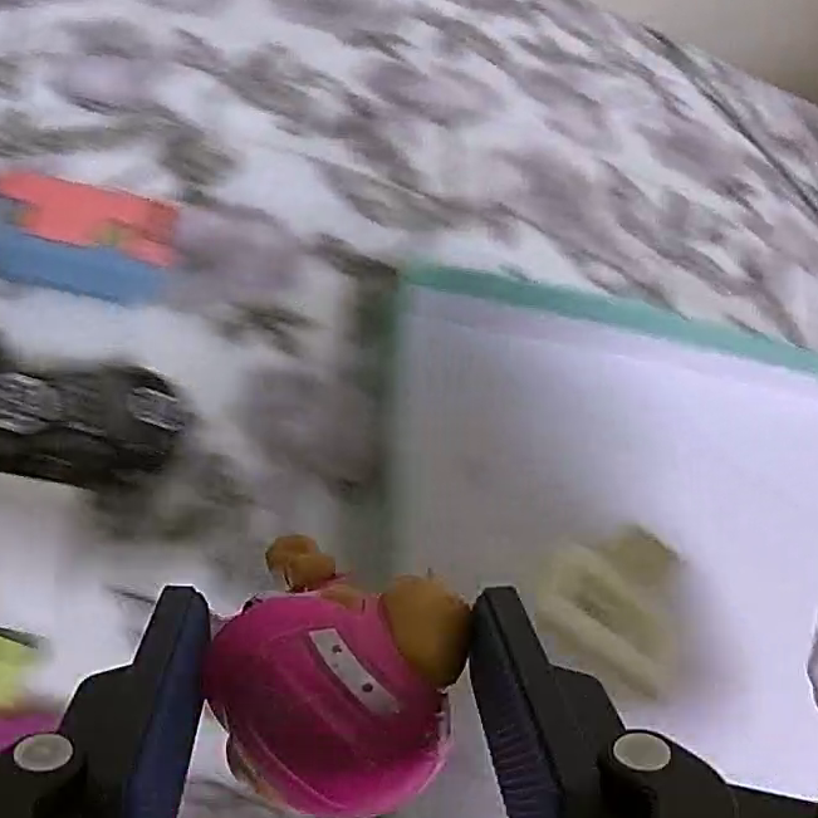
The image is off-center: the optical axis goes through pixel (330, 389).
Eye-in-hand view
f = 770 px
What are the coordinates, in centimeters, of the pink-helmeted toy pup in a camera-centered frame with axes x forward, y left, z up?

10.4, 0.1, -3.9

